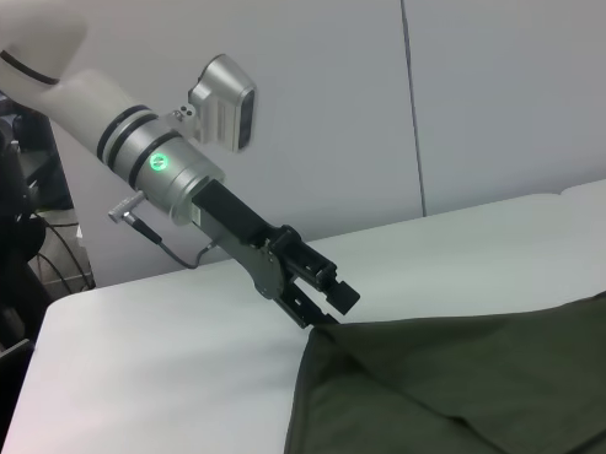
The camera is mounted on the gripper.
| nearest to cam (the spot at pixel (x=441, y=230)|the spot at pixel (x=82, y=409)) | the spot at pixel (x=82, y=409) |
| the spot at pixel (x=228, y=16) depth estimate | 82.2 cm |
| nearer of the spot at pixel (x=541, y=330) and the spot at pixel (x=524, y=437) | the spot at pixel (x=524, y=437) |
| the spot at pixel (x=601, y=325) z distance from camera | 53.7 cm |
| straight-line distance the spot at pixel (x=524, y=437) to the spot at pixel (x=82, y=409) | 33.6 cm |
